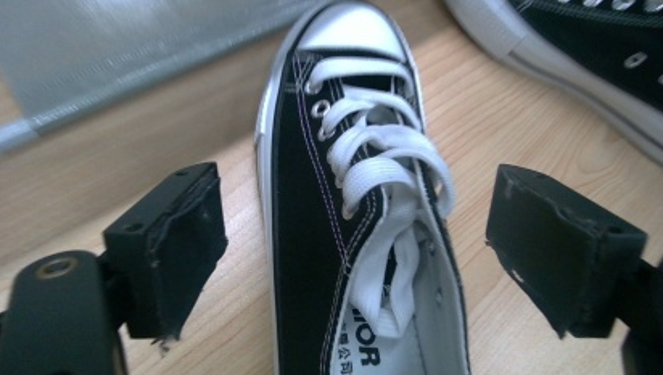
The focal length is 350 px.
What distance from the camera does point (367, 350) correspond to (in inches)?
5.29

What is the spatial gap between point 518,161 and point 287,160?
16.8 cm

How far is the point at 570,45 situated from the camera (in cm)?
23.5

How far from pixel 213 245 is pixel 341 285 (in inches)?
1.88

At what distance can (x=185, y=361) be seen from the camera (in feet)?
0.50

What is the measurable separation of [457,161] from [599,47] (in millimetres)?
124

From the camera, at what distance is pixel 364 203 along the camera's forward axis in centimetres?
12.3

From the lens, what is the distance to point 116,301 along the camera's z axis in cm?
6.8

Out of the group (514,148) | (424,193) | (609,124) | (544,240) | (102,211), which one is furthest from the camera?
(609,124)

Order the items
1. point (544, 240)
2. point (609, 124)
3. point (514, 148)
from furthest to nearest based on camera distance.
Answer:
point (609, 124) → point (514, 148) → point (544, 240)

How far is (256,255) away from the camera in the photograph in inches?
6.98

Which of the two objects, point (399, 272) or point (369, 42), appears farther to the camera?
point (369, 42)

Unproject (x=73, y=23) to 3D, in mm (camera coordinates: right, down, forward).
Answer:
(-154, -98, 208)

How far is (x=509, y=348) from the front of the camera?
0.18 meters

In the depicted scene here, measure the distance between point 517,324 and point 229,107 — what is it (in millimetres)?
205

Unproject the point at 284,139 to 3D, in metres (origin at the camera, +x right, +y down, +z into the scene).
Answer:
(-0.021, -0.022, 0.158)

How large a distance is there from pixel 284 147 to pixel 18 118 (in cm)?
14.0

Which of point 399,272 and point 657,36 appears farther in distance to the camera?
point 657,36

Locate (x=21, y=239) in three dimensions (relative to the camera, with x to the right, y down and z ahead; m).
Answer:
(-0.142, 0.024, 0.160)

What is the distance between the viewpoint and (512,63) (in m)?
0.26

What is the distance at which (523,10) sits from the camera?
0.779 ft

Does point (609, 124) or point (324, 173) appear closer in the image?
point (324, 173)
